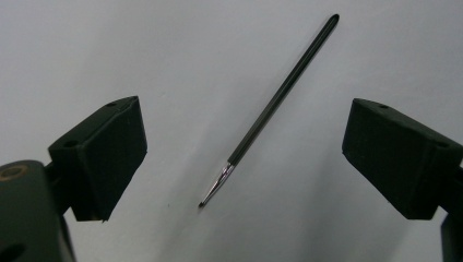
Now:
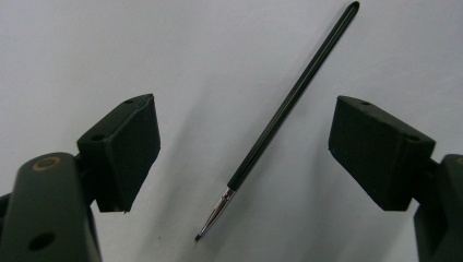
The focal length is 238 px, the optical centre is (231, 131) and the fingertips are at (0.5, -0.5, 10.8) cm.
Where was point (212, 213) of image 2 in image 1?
[213, 185]
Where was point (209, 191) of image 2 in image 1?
[211, 166]
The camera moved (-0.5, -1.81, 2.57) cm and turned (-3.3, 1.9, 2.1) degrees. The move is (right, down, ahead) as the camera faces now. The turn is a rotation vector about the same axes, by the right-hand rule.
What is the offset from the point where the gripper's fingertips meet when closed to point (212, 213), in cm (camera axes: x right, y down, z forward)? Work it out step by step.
Match in image 1: (213, 185)
Lens distortion: small
Without the rotation = (213, 185) rotated by (3.3, -1.9, -2.1) degrees = (207, 172)
Disparity in y = 172 - 213 = -41 px
Pixels from centre = 172 - 131 = 41 px
Depth = (focal length * move down - pixels from centre * move ahead) / disparity = (238 * (-1.81) - 41 * 2.57) / (-41) = (-430.78 - 105.37) / (-41) = -536.15 / (-41) = 13.1 cm
Right of the camera = (x - centre x) * depth / focal length = (212 - 231) * 13.1 / 238 = -1.0 cm
Down from the camera = (y - centre y) * depth / focal length = (213 - 131) * 13.1 / 238 = 4.5 cm
From the fingertips = (right, down, depth) - fingertips = (-1.0, 4.5, 13.1) - (0.5, -0.5, 10.8) = (-1.5, 5.0, 2.3) cm
Between the fingers? no
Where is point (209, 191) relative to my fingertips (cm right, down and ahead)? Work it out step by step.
Match in image 1: (211, 166)
Lens distortion: small
Without the rotation = (211, 166) rotated by (3.3, -1.9, -2.1) degrees = (204, 153)
Disparity in y = 153 - 191 = -38 px
Pixels from centre = 153 - 131 = 22 px
Depth = (focal length * move down - pixels from centre * move ahead) / disparity = (238 * (-1.81) - 22 * 2.57) / (-38) = (-430.78 - 56.54) / (-38) = -487.32 / (-38) = 12.8 cm
Right of the camera = (x - centre x) * depth / focal length = (209 - 231) * 12.8 / 238 = -1.2 cm
Down from the camera = (y - centre y) * depth / focal length = (191 - 131) * 12.8 / 238 = 3.2 cm
From the fingertips = (right, down, depth) - fingertips = (-1.2, 3.2, 12.8) - (0.5, -0.5, 10.8) = (-1.7, 3.7, 2.0) cm
Between the fingers? no
